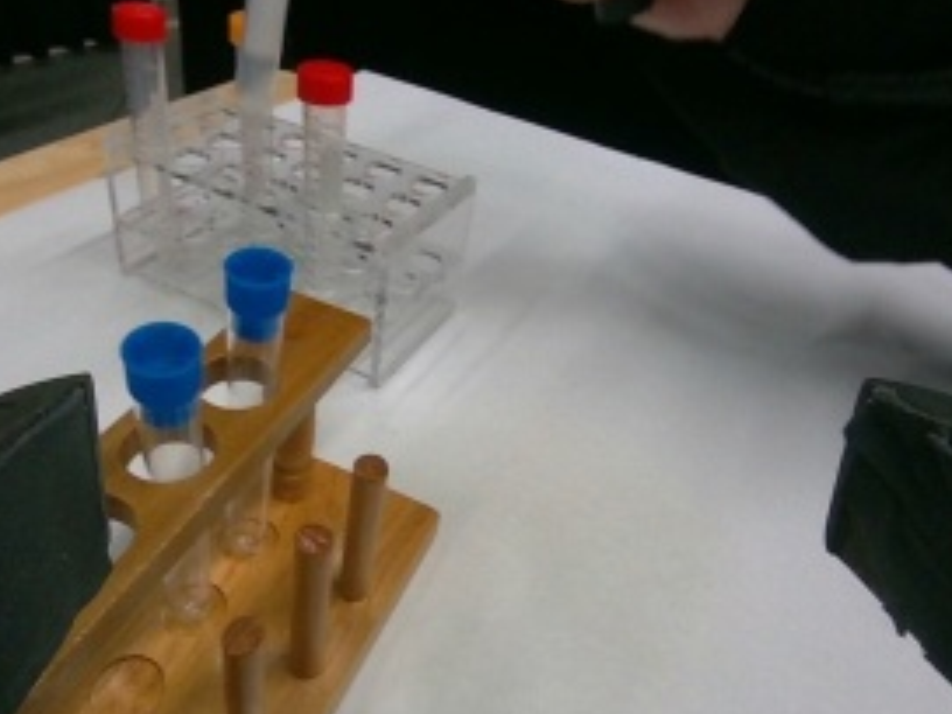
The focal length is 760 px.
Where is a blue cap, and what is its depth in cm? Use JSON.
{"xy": [257, 264], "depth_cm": 18.6}
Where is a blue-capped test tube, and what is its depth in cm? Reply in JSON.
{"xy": [162, 348], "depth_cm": 15.8}
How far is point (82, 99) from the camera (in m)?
2.066
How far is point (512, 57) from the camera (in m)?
1.065
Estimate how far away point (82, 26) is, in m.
2.269
